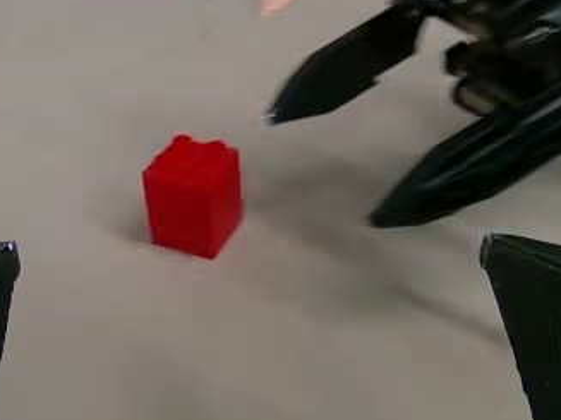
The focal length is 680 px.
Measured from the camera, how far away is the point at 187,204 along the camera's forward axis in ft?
0.876

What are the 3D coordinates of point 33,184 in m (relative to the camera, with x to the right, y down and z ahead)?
(-0.124, -0.013, 0.330)

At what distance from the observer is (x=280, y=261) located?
0.920ft

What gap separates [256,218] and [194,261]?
38mm

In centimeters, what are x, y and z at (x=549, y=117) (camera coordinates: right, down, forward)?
(9.0, -3.1, 24.2)

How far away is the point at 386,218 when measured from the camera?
0.244 metres

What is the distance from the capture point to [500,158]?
239mm

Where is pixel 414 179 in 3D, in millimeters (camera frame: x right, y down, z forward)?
(45, -11, 240)

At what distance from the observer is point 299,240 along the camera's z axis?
29.0cm

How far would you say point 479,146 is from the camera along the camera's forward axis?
23.9 centimetres

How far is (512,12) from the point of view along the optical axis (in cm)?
23.5

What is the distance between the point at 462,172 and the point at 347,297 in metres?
0.063

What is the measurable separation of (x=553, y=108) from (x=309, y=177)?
0.115 meters

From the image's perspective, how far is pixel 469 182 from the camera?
0.240 meters

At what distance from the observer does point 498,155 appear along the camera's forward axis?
239mm
